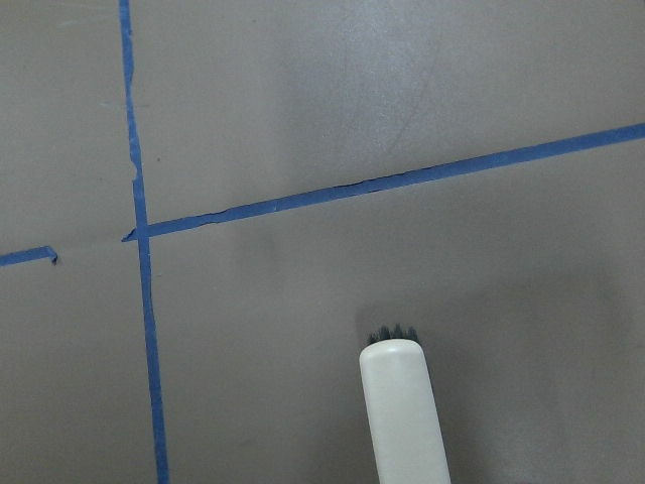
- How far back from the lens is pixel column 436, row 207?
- 13.2 inches
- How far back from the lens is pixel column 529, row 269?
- 12.5 inches
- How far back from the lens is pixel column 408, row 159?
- 13.5 inches
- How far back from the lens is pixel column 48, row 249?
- 15.6 inches
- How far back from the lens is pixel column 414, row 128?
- 13.6 inches
